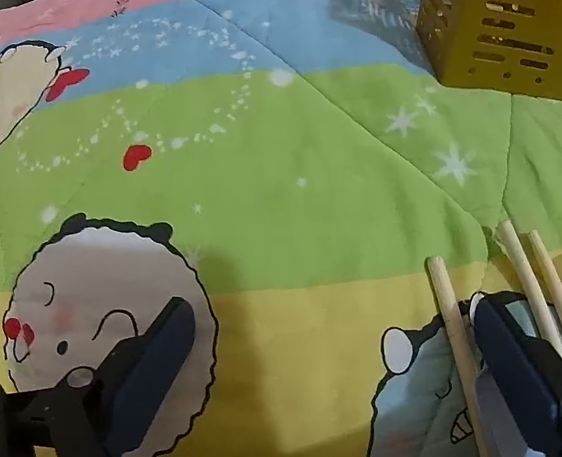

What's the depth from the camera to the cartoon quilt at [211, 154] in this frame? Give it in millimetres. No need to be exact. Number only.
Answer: 157
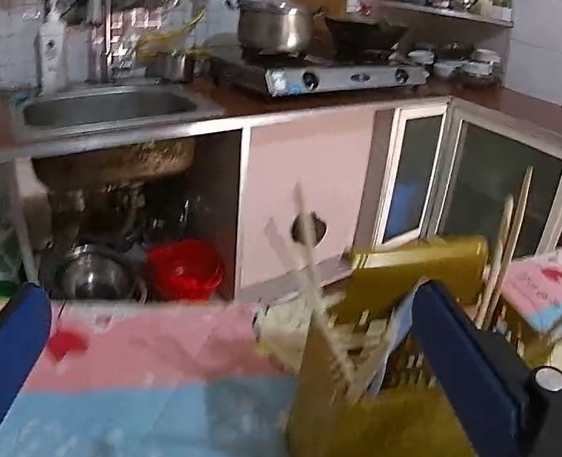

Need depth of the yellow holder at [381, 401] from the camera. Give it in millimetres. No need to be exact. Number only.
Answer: 215
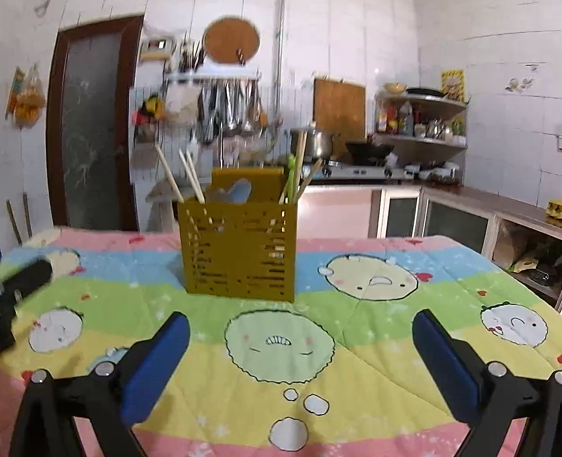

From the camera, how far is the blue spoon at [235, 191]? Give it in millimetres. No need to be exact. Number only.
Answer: 381
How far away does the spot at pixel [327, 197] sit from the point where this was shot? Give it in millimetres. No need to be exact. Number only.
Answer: 1374
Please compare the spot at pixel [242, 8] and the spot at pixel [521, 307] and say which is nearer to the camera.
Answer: spot at pixel [521, 307]
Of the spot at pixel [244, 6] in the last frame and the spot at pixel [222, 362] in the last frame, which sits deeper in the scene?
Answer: spot at pixel [244, 6] in the last frame
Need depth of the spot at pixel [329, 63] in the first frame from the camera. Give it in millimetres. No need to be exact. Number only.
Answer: 185
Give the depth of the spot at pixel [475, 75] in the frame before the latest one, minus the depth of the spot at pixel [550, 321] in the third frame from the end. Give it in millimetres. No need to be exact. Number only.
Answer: 1598
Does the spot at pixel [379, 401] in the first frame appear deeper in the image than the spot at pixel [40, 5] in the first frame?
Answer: No.
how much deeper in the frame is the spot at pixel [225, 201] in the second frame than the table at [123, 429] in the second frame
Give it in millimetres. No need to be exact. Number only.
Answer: 928
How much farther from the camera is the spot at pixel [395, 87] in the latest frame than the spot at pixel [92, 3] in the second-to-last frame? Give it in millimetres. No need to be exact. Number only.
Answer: 776
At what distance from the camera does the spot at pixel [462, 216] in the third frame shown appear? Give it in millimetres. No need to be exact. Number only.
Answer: 1244
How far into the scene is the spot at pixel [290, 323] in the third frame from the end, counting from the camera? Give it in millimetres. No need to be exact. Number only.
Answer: 118
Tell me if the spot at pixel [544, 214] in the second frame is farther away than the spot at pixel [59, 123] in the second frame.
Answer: Yes.
